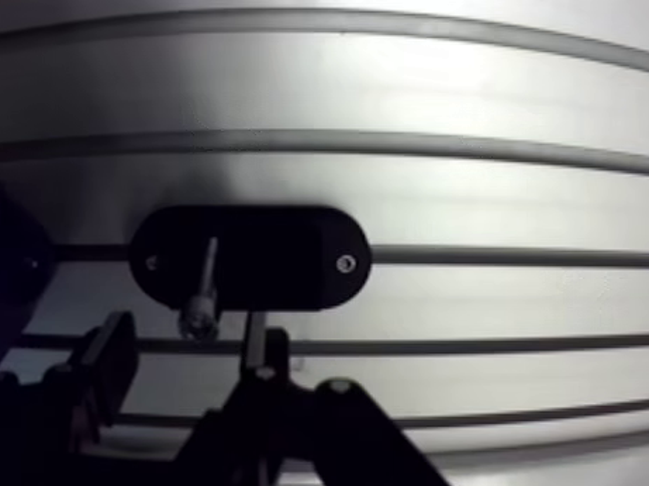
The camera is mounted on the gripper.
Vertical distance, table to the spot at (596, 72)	0.0 cm
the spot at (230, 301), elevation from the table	1.6 cm
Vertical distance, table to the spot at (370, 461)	14.2 cm
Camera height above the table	21.7 cm
